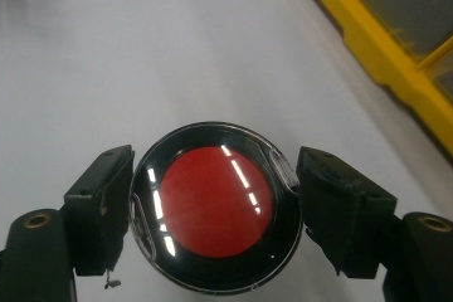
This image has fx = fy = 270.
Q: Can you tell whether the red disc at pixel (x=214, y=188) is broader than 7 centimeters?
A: No.
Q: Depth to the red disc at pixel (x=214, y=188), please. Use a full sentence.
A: The depth of the red disc at pixel (x=214, y=188) is 3.3 inches.
